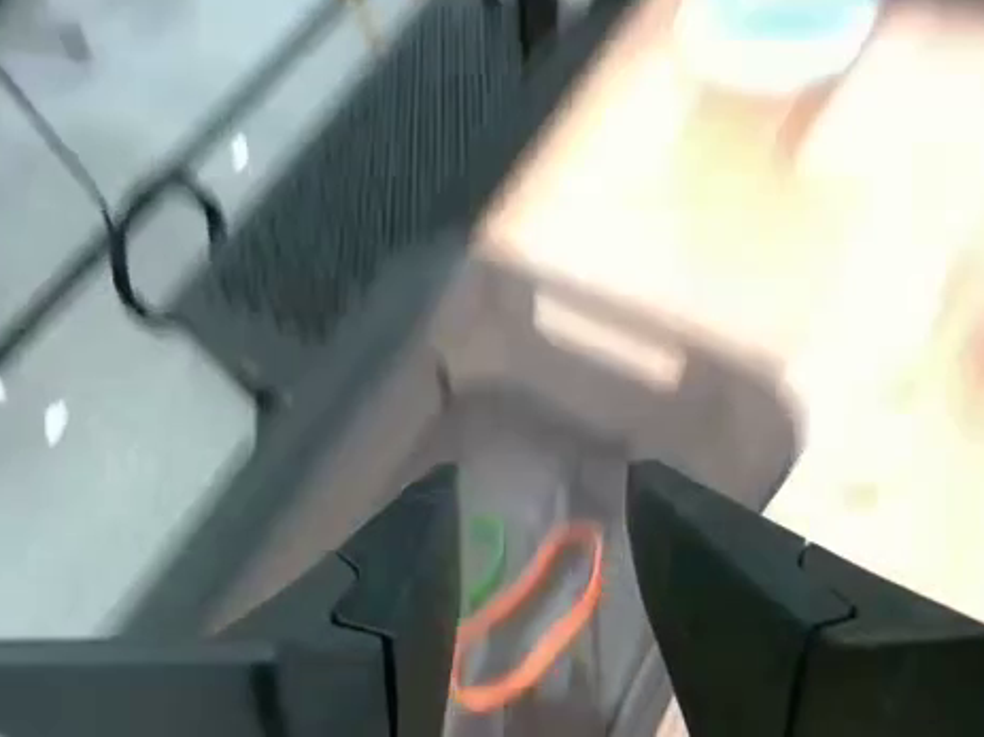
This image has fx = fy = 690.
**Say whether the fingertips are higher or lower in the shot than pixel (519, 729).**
higher

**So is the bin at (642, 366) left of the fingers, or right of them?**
right

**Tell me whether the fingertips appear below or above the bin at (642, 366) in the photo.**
below

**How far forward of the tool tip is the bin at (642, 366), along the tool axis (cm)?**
12.8

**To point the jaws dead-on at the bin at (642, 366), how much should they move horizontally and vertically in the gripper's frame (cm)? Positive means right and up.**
[4.7, -2.8]

